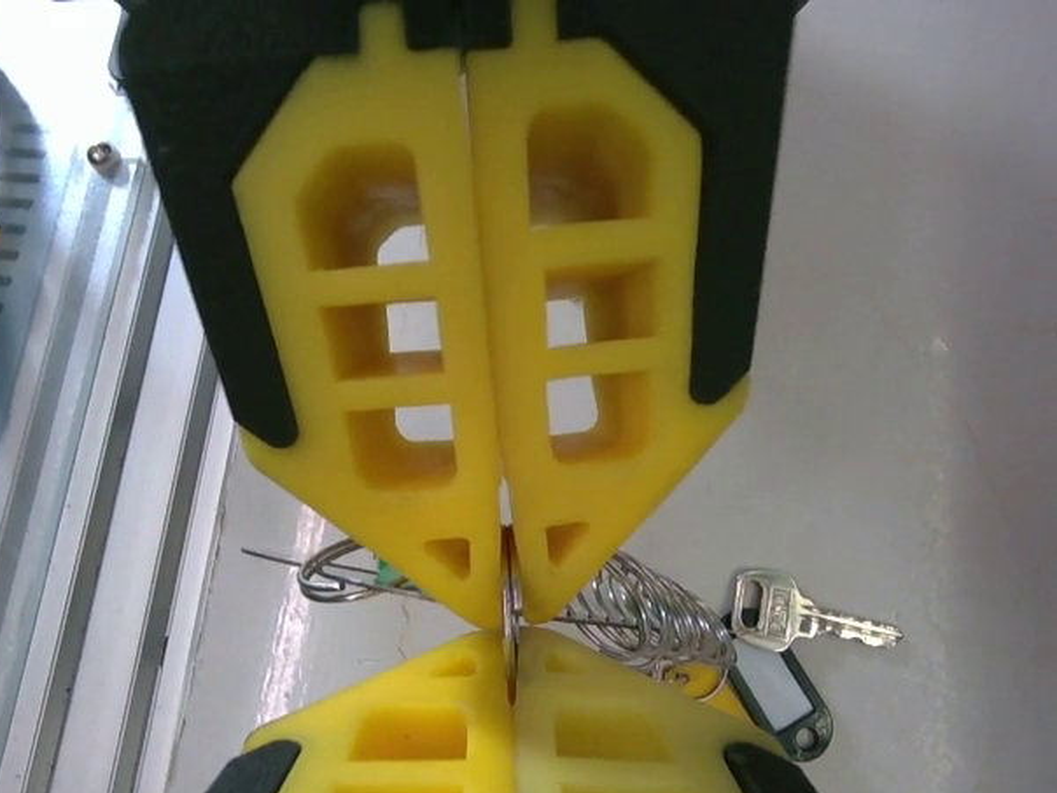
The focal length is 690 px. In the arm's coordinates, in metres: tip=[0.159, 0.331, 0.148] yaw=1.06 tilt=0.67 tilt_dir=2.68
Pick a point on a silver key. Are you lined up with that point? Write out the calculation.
Silver key: pixel (807, 617)
Where the gripper would land if it went straight down: (526, 606)
Error right in the picture ~ 0.090 m
Error up in the picture ~ -0.003 m
Picture right, in the arm's axes = (cos(yaw), sin(yaw)) = (cos(1.06), sin(1.06)) = (0.489, 0.872)
Picture up, in the arm's axes = (-sin(yaw), cos(yaw)) = (-0.872, 0.489)
Move = error right * picture right + error up * picture up = 0.090 * (0.489, 0.872) + (-0.003) * (-0.872, 0.489) = (0.047, 0.077) m
Goal = tip + move = (0.159, 0.331) + (0.047, 0.077) = (0.206, 0.408) m
Length of the move = sqrt(0.047**2 + 0.077**2) = 0.090 m
Lined up (within 0.02 m)? 0.090 >= 0.02, so no
